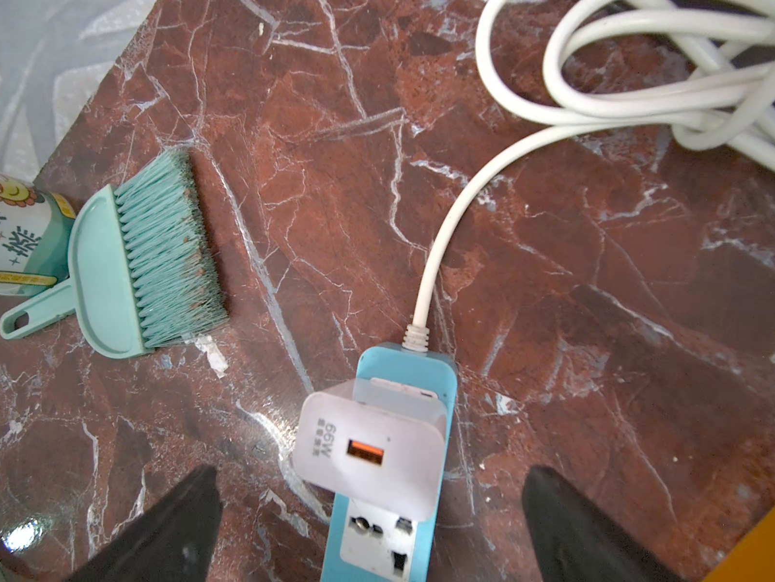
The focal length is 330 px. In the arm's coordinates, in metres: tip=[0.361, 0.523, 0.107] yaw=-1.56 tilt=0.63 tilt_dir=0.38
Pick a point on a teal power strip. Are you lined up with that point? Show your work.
Teal power strip: pixel (390, 362)
Going straight down, the gripper lands at: (383, 463)
Error right in the picture ≈ -0.009 m (measured in the arm's xy plane; from this camera angle, the point appears right of the landing spot)
Error up in the picture ≈ 0.026 m
Picture right, in the arm's axes = (cos(yaw), sin(yaw)) = (cos(-1.56), sin(-1.56)) = (0.011, -1.000)
Picture up, in the arm's axes = (-sin(yaw), cos(yaw)) = (1.000, 0.011)
Move = error right × picture right + error up × picture up = -0.009 × (0.011, -1.000) + 0.026 × (1.000, 0.011) = (0.026, 0.009) m
New position = tip + move = (0.361, 0.523) + (0.026, 0.009) = (0.387, 0.532) m
Length of the move = √(0.026² + 0.009²) = 0.028 m
Lined up (within 0.02 m)? 0.028 ≥ 0.02, so no
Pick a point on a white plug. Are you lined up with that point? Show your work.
White plug: pixel (370, 439)
Going straight down, the gripper lands at: (383, 463)
Error right in the picture ≈ -0.005 m
Error up in the picture ≈ 0.006 m
Picture right, in the arm's axes = (cos(yaw), sin(yaw)) = (cos(-1.56), sin(-1.56)) = (0.011, -1.000)
Picture up, in the arm's axes = (-sin(yaw), cos(yaw)) = (1.000, 0.011)
Move = error right × picture right + error up × picture up = -0.005 × (0.011, -1.000) + 0.006 × (1.000, 0.011) = (0.006, 0.005) m
New position = tip + move = (0.361, 0.523) + (0.006, 0.005) = (0.367, 0.528) m
Length of the move = √(0.006² + 0.005²) = 0.008 m
Lined up (within 0.02 m)? 0.008 < 0.02, so yes
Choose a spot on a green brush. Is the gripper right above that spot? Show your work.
Green brush: pixel (141, 289)
Going straight down, the gripper lands at: (383, 463)
Error right in the picture ≈ -0.187 m
Error up in the picture ≈ 0.066 m
Picture right, in the arm's axes = (cos(yaw), sin(yaw)) = (cos(-1.56), sin(-1.56)) = (0.011, -1.000)
Picture up, in the arm's axes = (-sin(yaw), cos(yaw)) = (1.000, 0.011)
Move = error right × picture right + error up × picture up = -0.187 × (0.011, -1.000) + 0.066 × (1.000, 0.011) = (0.064, 0.188) m
New position = tip + move = (0.361, 0.523) + (0.064, 0.188) = (0.425, 0.711) m
Length of the move = √(0.064² + 0.188²) = 0.199 m
Lined up (within 0.02 m)? 0.199 ≥ 0.02, so no
